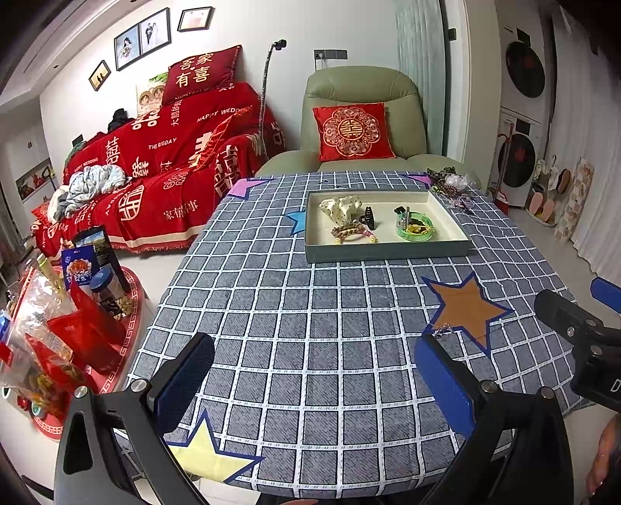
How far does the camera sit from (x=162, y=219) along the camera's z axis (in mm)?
1204

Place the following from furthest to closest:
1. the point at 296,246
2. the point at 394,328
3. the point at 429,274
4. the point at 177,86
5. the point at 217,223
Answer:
1. the point at 177,86
2. the point at 217,223
3. the point at 296,246
4. the point at 429,274
5. the point at 394,328

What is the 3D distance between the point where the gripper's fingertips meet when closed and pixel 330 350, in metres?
0.15

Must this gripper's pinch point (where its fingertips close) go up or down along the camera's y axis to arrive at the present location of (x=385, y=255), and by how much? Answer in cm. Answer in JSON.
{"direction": "up", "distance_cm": 5.2}

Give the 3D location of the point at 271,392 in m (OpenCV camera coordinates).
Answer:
(-0.045, 0.137, 0.230)

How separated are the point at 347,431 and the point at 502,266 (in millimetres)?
386

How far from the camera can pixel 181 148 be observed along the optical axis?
1450 millimetres

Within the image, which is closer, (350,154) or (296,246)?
(296,246)

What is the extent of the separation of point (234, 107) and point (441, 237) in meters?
1.66

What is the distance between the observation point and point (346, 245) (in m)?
0.36

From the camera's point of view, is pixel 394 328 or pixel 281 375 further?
pixel 394 328

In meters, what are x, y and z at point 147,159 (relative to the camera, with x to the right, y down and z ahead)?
(-1.355, -0.874, 1.471)

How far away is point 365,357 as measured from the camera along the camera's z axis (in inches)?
10.10

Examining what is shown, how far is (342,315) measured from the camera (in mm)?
303

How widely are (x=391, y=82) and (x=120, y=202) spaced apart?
6.263ft

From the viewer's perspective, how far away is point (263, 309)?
1.055 feet

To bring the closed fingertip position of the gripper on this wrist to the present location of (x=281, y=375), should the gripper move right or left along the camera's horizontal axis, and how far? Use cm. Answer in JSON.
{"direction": "left", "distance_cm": 3.6}

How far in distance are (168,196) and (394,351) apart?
135.9 cm

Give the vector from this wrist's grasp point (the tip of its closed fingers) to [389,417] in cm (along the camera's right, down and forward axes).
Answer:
(7.8, 11.8, 6.8)

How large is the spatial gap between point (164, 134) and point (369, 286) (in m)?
1.97

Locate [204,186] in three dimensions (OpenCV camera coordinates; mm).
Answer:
(-572, -418, 1117)

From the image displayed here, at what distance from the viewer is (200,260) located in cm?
41.4

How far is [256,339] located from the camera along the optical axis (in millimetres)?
285

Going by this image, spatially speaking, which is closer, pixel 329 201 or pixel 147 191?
pixel 329 201

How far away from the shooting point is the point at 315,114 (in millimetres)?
1202

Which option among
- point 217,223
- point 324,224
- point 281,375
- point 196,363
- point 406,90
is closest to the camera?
point 196,363

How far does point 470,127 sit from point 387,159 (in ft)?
1.98
